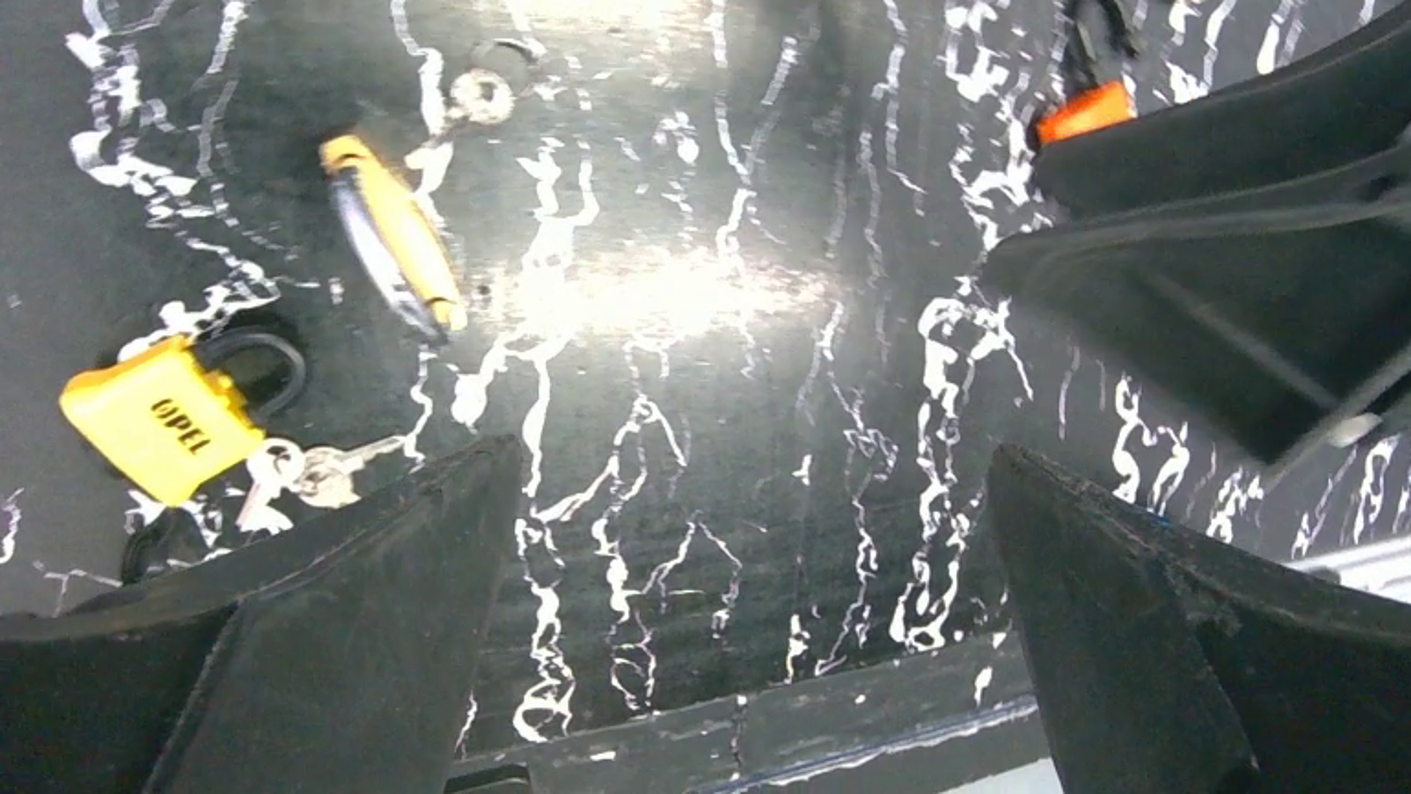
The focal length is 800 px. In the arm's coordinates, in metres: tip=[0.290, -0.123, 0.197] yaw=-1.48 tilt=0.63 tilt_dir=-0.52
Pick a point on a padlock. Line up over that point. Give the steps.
Padlock: pixel (164, 413)
Going straight down, the gripper lands at: (574, 244)
Gap right in the image ≈ -0.139 m
Gap up in the image ≈ -0.037 m
Image right, in the arm's axes = (cos(yaw), sin(yaw)) = (cos(-1.48), sin(-1.48)) = (0.091, -0.996)
Image up, in the arm's axes = (-sin(yaw), cos(yaw)) = (0.996, 0.091)
Move = gap right · image right + gap up · image up = -0.139 · (0.091, -0.996) + (-0.037) · (0.996, 0.091) = (-0.050, 0.135) m
New position = tip + move = (0.290, -0.123) + (-0.050, 0.135) = (0.240, 0.012) m
Distance to move = √((-0.050)² + 0.135²) = 0.144 m
Lined up before moving (within 0.02 m)? 0.144 ≥ 0.02, so no
